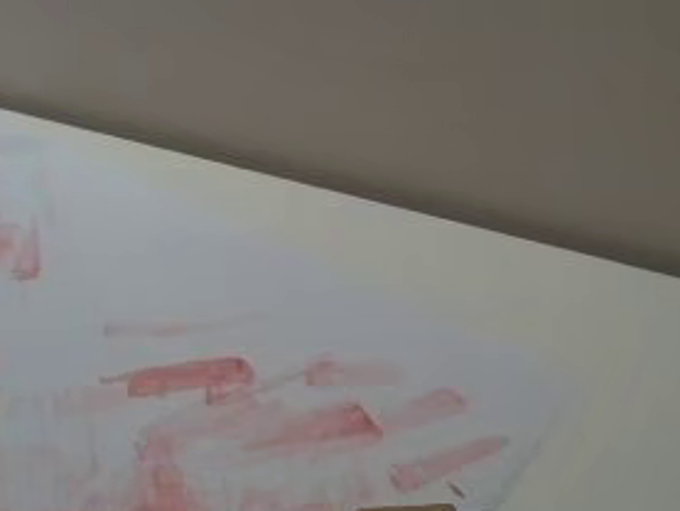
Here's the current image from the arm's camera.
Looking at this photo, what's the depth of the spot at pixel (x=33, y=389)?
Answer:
Roughly 33.5 centimeters.
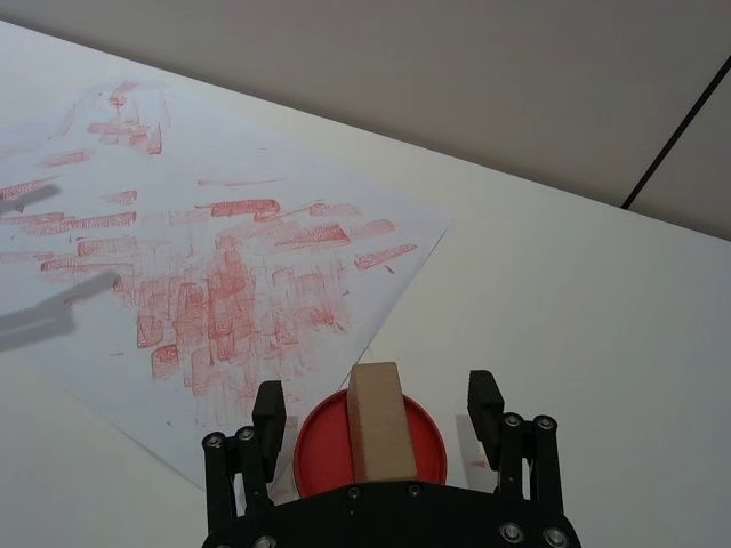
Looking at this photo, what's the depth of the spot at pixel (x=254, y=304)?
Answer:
Roughly 24.4 centimeters.
